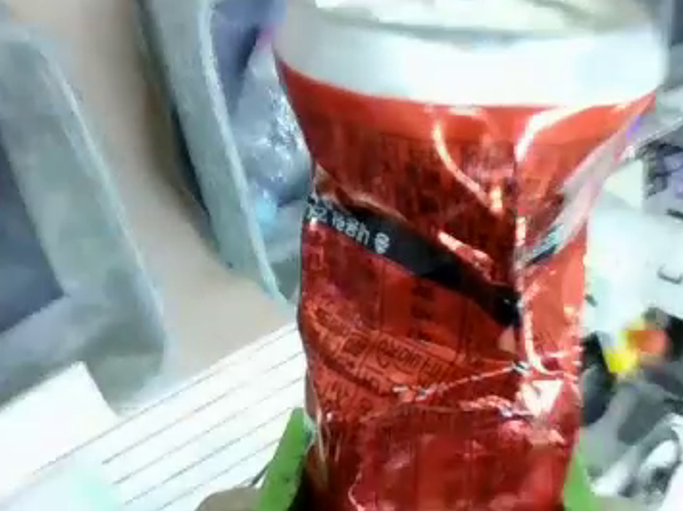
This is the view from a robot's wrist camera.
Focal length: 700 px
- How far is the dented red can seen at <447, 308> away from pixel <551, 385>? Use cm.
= 2.3
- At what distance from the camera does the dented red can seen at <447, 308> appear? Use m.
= 0.098
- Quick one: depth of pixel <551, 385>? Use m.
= 0.105
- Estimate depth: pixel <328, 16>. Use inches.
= 3.5
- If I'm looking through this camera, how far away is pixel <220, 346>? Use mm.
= 506
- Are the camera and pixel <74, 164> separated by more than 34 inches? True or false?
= false
